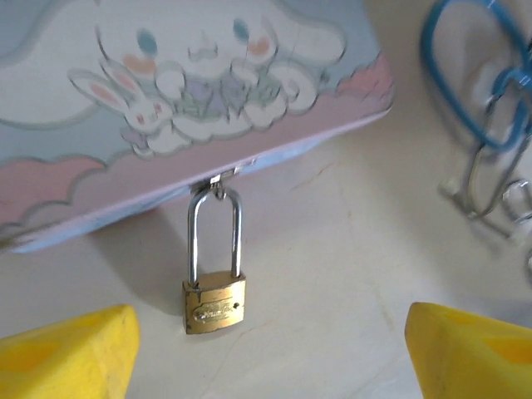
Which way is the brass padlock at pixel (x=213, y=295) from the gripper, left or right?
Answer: Left
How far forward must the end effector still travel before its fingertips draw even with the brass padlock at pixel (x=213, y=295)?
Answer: 47 millimeters
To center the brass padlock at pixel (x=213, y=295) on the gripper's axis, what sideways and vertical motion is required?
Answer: Left: 26 millimeters and down: 33 millimeters
